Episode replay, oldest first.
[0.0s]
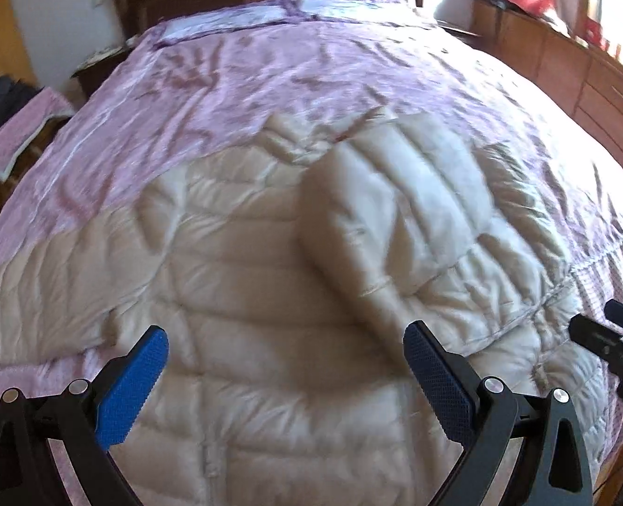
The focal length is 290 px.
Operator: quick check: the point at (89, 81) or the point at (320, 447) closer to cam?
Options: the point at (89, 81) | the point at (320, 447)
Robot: the point at (320, 447)
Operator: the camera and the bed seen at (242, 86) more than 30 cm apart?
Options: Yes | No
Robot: Yes
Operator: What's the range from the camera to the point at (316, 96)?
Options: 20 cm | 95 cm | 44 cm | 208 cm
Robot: 44 cm
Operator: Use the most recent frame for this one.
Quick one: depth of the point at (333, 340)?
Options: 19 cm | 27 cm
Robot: 19 cm
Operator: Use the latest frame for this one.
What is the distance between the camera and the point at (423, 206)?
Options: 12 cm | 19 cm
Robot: 19 cm
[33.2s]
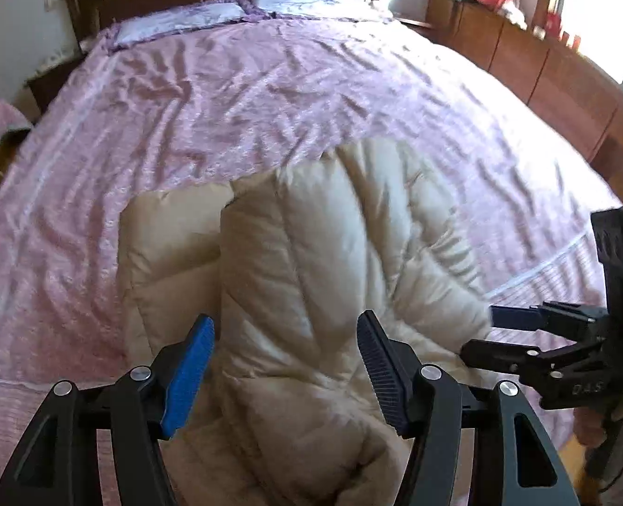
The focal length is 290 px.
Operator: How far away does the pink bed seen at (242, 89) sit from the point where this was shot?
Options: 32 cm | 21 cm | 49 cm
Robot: 49 cm
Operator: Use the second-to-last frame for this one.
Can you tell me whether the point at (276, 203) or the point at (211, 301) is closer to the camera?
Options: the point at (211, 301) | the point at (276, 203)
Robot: the point at (211, 301)
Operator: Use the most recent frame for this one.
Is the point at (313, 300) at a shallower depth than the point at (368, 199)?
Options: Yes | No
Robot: Yes
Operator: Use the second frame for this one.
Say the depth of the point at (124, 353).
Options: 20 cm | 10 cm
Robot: 20 cm
